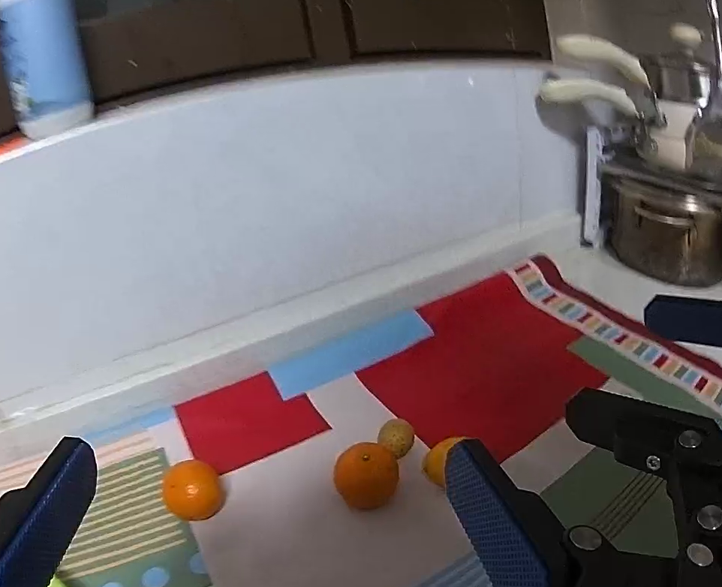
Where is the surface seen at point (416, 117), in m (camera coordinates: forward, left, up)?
(0.416, -0.058, 0.166)

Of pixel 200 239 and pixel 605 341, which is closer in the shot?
pixel 200 239

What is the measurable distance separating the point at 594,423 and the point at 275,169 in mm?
305

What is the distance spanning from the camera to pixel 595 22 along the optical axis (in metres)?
0.524

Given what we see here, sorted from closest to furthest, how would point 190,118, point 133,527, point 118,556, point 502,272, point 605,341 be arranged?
point 118,556, point 133,527, point 190,118, point 605,341, point 502,272

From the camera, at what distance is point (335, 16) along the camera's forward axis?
1.329 ft

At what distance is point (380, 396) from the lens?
0.369 meters

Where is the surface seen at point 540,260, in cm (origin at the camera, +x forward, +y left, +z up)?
(51.7, -21.4, 3.9)

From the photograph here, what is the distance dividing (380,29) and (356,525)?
0.455m

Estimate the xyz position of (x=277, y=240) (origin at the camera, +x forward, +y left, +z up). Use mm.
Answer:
(380, 69, 45)

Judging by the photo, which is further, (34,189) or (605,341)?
(605,341)

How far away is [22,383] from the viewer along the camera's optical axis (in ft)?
0.961

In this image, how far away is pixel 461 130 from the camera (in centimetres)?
45.0

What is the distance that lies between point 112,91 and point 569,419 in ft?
1.285

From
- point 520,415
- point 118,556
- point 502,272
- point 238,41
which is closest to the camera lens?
point 118,556

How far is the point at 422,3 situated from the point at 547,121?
0.680 feet

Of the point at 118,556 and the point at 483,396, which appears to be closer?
the point at 118,556

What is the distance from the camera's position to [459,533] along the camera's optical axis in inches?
9.73

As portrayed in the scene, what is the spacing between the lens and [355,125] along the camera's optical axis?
383 mm

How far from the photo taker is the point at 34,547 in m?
0.061

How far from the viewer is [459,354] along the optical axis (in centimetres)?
40.4

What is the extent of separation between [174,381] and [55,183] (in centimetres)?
18.6

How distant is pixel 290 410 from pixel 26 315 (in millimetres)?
223
